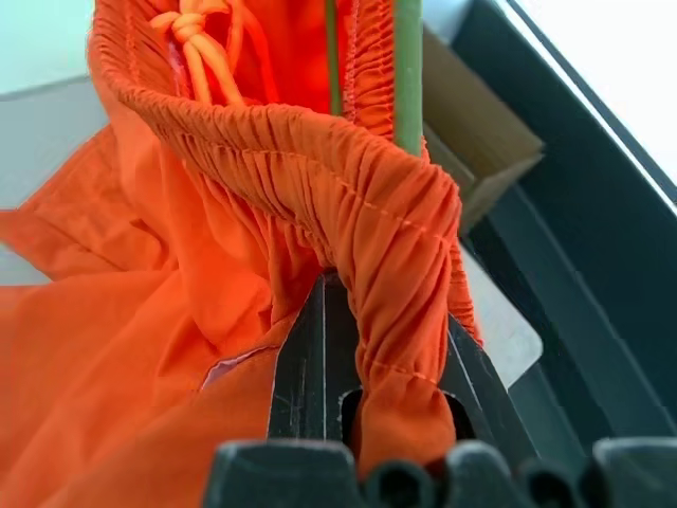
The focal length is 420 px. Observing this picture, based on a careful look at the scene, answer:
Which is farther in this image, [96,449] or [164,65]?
[96,449]

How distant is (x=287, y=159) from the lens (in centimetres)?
7.5

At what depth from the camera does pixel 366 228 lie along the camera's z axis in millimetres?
62

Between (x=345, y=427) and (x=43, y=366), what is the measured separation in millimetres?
229

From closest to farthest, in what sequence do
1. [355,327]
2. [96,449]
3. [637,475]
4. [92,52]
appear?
[637,475], [355,327], [92,52], [96,449]

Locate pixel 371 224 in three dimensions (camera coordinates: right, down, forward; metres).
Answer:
(0.006, -0.004, 0.061)

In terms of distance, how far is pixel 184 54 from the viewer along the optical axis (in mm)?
114

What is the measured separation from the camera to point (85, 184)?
0.296 meters

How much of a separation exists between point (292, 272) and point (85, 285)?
0.645 ft

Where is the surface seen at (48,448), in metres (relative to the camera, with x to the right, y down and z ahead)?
(-0.131, 0.091, 0.190)

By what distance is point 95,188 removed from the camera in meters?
0.291

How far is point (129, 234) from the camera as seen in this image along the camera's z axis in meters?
0.262

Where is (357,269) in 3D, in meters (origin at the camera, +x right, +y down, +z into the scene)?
(0.004, 0.003, 0.064)

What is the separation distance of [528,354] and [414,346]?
0.302 metres

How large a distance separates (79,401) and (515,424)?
0.204 meters

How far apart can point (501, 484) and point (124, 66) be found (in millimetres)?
118

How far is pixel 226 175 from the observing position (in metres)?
0.086

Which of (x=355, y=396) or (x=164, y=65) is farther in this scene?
(x=164, y=65)

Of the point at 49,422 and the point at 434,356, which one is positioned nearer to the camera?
the point at 434,356

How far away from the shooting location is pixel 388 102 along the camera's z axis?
73 mm

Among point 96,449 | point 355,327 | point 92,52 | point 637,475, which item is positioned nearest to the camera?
point 637,475

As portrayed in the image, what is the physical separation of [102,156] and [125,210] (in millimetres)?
62

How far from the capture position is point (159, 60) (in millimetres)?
111
